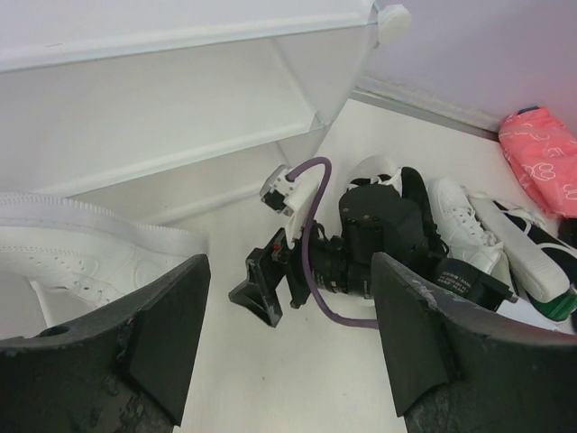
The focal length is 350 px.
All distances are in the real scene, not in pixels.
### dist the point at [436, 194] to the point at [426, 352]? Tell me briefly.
It comes to 23.3 inches.

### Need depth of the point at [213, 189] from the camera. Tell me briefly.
I'd say 21.8 inches.

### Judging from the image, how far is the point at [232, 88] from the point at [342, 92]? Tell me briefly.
The distance is about 5.7 inches.

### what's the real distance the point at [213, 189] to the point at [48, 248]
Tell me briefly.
Around 11.5 inches.

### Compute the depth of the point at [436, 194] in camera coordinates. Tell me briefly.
24.8 inches, roughly.

